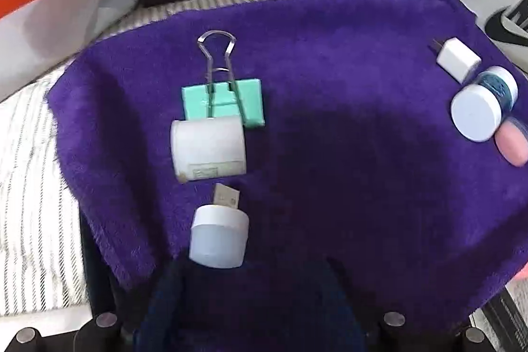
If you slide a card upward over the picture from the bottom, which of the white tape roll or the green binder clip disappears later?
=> the green binder clip
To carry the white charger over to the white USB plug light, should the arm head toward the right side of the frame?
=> no
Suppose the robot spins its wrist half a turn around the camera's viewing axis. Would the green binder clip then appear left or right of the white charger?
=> right
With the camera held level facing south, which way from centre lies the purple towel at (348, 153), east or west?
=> west
